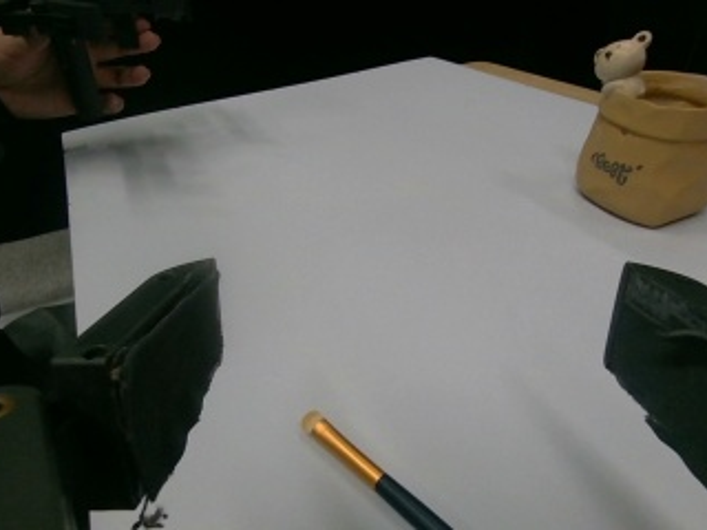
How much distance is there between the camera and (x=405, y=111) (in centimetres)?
52.3

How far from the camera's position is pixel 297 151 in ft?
1.488

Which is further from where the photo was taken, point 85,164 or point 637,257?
point 85,164

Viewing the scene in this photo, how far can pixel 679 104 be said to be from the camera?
0.311 metres

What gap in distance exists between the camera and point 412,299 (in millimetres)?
265

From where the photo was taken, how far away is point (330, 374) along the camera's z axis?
0.225 m

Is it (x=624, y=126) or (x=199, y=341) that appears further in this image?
(x=624, y=126)

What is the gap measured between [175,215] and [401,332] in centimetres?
21.5

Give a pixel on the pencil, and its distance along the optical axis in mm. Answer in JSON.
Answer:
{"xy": [367, 469], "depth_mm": 175}

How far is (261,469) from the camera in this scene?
0.619 ft

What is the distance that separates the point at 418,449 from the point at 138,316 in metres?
0.148

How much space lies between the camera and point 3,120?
42.9cm

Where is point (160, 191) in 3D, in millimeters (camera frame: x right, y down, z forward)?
(-162, -62, 406)

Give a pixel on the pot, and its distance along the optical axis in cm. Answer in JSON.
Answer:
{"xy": [661, 142], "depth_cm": 27.0}

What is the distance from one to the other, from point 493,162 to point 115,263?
297mm

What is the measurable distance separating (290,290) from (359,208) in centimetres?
10.1

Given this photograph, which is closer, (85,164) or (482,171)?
(482,171)

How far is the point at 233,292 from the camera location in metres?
0.284

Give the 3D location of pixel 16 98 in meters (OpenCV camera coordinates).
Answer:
(-0.290, -0.144, 0.419)
